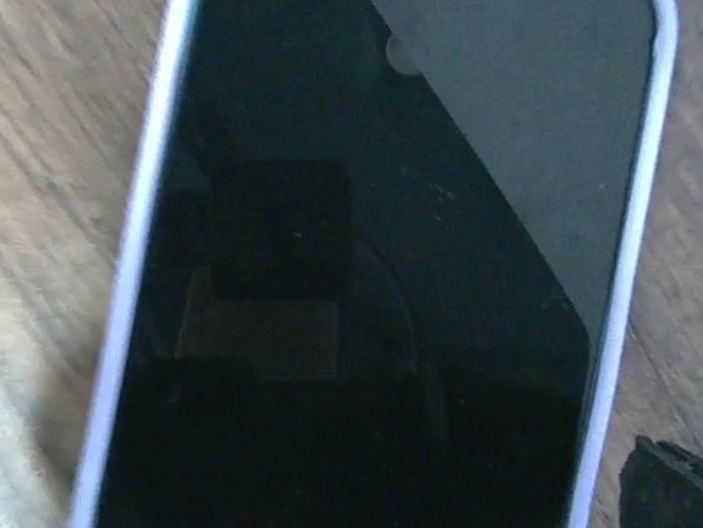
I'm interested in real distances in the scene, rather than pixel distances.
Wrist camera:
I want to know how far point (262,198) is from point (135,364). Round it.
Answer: 0.03 meters
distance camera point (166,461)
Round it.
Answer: 0.11 meters
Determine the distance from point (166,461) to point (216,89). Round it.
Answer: 0.06 meters
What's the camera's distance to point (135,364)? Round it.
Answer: 0.11 meters
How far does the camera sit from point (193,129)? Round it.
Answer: 0.11 meters
